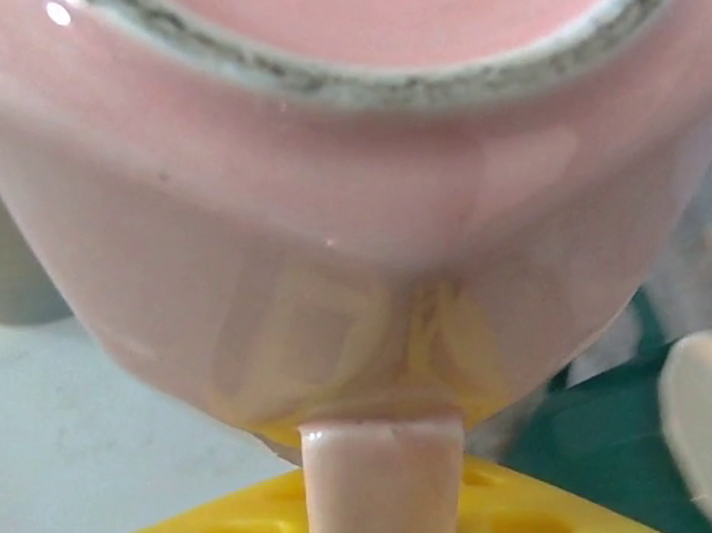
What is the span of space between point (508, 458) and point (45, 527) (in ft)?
0.69

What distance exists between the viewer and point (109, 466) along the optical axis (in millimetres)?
228

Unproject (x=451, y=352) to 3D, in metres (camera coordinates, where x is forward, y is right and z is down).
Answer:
(0.052, 0.008, 0.008)

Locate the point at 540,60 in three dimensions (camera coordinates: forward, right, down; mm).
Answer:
(39, 12, -13)

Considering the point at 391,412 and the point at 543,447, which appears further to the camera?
the point at 543,447

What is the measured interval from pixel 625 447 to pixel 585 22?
0.23 metres

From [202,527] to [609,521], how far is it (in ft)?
0.15

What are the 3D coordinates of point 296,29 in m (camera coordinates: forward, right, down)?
(0.042, -0.004, -0.017)

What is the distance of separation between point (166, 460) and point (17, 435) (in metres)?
0.05

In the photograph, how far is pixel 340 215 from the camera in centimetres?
4.3

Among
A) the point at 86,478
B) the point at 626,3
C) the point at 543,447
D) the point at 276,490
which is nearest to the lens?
the point at 626,3

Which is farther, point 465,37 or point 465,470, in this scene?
point 465,470

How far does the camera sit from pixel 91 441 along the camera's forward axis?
0.23 metres

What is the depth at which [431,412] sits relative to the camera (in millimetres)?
59

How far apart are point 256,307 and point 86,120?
19 millimetres

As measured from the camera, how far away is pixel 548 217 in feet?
0.14

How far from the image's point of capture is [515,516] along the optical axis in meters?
0.07

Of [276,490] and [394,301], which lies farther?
[276,490]

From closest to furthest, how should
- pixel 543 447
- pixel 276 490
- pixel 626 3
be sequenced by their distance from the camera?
pixel 626 3
pixel 276 490
pixel 543 447

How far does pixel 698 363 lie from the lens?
0.23 meters

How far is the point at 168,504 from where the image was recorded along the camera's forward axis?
23.1 centimetres

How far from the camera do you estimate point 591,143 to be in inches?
1.59
